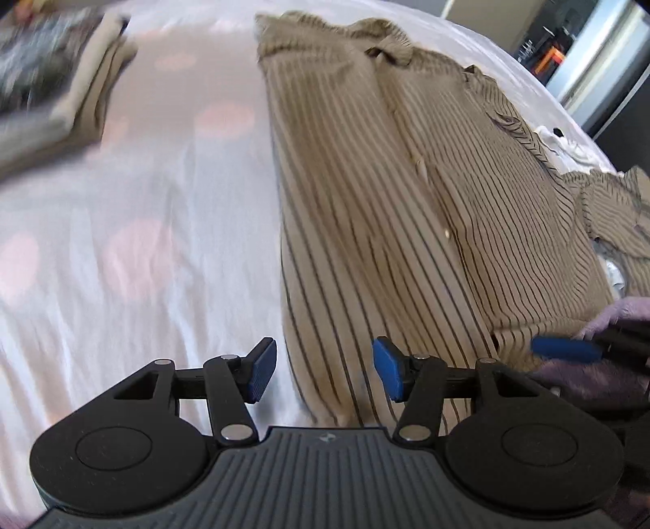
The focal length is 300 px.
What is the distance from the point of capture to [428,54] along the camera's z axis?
0.410m

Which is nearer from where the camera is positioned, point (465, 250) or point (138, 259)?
point (138, 259)

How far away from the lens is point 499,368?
8.5 centimetres

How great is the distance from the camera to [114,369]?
0.151 m

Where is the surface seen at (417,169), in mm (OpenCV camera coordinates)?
(88, -102, 272)

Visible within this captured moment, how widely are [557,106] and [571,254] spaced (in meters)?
0.665

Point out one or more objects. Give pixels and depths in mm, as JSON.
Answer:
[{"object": "white bed", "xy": [142, 243], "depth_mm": 188}]

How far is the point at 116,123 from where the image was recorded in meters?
0.229

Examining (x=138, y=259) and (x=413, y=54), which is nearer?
(x=138, y=259)

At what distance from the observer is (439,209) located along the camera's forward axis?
25.4 centimetres

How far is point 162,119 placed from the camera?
239 millimetres

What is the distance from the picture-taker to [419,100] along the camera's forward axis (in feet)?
1.109

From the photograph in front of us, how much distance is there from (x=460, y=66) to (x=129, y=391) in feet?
2.129

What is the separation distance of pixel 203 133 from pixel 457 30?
933 mm

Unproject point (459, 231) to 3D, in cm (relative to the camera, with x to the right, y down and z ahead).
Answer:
(11.9, -3.9, 25.1)

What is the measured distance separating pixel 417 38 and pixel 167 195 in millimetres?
624

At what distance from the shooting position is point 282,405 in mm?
164

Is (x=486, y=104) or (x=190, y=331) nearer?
(x=190, y=331)
